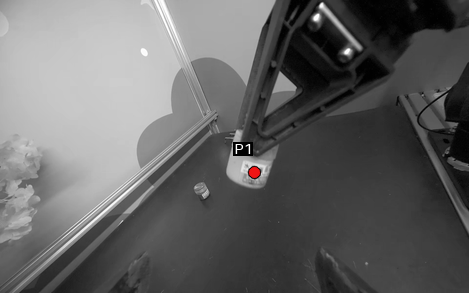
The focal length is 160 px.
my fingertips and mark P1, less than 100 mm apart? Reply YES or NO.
YES
